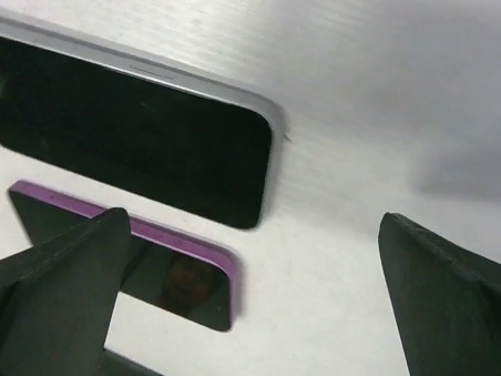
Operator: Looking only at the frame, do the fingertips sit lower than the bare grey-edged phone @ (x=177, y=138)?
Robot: Yes.
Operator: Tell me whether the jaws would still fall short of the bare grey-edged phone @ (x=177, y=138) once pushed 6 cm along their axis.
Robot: No.
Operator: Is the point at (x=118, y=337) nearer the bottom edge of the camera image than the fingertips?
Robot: Yes.
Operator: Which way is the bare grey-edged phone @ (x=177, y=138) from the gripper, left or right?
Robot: left
